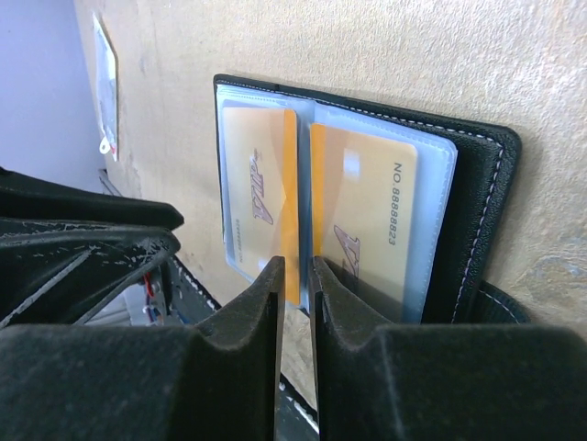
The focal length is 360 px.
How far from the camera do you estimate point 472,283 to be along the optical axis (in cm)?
9.6

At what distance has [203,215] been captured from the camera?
276mm

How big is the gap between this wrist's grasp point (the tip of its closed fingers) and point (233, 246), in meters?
0.061

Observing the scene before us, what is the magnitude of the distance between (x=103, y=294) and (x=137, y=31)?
250 mm

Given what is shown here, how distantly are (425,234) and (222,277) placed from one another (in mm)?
201

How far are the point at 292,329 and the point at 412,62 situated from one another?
0.146 m

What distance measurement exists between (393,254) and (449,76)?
0.169 ft

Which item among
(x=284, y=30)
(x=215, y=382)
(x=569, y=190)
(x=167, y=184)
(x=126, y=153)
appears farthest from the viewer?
(x=126, y=153)

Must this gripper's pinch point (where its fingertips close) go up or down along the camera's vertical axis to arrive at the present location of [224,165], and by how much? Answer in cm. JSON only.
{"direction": "up", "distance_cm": 4.7}

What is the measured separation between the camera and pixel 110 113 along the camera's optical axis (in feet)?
1.508

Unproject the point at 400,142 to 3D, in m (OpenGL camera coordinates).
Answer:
(0.027, 0.022, -0.098)

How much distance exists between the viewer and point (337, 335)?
0.224 ft

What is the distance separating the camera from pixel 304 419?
204 mm

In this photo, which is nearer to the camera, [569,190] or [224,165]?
[569,190]

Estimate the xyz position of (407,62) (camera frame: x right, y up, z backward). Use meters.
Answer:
(0.031, 0.047, -0.104)

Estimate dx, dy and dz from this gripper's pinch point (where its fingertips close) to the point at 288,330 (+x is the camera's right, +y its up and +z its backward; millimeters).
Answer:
(-5, -43, -53)

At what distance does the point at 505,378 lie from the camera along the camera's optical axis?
0.031 metres

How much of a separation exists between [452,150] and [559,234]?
3.1 cm

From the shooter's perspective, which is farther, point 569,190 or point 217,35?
point 217,35

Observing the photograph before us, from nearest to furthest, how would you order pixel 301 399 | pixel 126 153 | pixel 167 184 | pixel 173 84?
pixel 301 399 < pixel 173 84 < pixel 167 184 < pixel 126 153

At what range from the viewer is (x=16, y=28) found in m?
0.532

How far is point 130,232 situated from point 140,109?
0.247 meters

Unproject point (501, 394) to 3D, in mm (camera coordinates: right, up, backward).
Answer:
(17, -14, -30)

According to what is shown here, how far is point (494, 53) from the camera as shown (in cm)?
8.4

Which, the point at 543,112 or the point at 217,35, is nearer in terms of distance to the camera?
the point at 543,112

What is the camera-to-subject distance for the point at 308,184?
5.47 inches

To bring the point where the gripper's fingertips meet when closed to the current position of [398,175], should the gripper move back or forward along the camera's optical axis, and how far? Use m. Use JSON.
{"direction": "back", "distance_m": 0.049}
